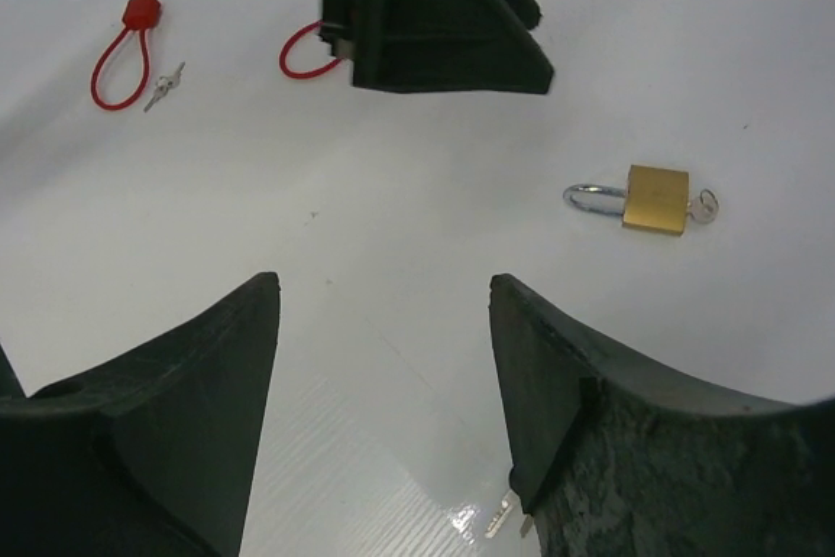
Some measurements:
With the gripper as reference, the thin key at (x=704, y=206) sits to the right.
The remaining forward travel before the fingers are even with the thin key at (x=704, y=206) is 18.2 centimetres.
